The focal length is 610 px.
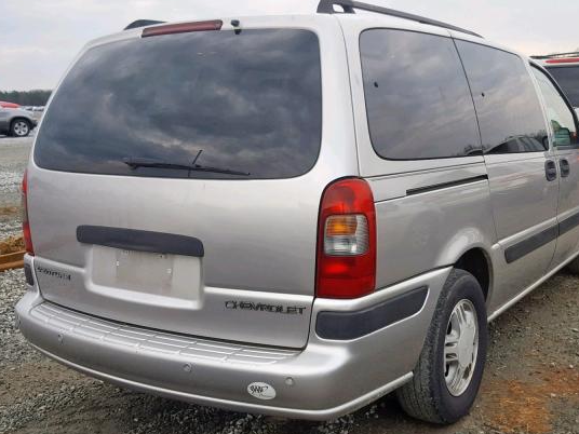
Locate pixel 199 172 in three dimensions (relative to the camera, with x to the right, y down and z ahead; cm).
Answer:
(-33, -16, 223)

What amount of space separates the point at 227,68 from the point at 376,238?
0.87 metres

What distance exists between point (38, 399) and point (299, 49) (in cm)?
225

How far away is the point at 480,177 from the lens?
9.50ft

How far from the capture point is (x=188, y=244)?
222 centimetres

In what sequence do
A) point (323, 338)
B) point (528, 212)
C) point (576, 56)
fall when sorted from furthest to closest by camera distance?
point (576, 56), point (528, 212), point (323, 338)

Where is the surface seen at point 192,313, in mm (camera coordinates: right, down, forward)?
(-358, 358, 2260)

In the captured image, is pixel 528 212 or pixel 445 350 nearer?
pixel 445 350

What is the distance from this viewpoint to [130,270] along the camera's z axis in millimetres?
2398

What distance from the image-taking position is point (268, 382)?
6.84ft

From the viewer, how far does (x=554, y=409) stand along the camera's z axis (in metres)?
2.92

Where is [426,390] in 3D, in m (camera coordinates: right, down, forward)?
(0.58, 0.73, 2.56)

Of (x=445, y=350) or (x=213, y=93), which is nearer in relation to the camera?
(x=213, y=93)

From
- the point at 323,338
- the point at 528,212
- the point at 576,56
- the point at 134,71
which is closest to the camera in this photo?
the point at 323,338

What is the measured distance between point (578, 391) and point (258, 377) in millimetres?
1914

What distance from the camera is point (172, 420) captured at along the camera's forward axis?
294cm

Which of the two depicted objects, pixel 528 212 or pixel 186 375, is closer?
pixel 186 375

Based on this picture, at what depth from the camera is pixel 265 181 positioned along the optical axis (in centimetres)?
213

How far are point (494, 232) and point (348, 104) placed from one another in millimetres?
1252

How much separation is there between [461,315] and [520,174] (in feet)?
3.17

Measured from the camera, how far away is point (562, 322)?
13.5 feet

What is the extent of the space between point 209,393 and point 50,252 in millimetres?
1016

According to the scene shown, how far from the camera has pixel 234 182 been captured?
217 cm
